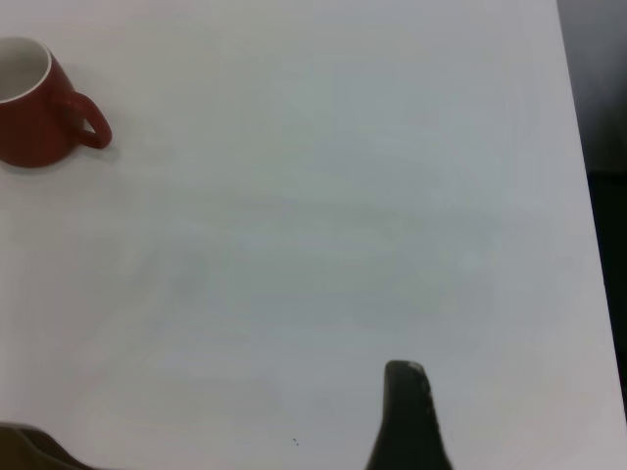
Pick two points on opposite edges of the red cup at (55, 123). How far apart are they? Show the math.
True size ≈ 9.4 cm
Edge pixels: (55, 59), (55, 162)
Size in the image = 162 − 59 = 103 px
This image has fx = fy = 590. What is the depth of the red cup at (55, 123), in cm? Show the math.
Depth = focal length × true size / size in the image = 590 × 9.4 / 103 = 53.8 cm
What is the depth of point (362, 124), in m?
0.584
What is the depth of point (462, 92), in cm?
60.5
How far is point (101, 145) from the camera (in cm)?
55.4
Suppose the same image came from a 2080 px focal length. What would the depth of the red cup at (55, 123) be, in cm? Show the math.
Depth = focal length × true size / size in the image = 2080 × 9.4 / 103 = 189.8 cm
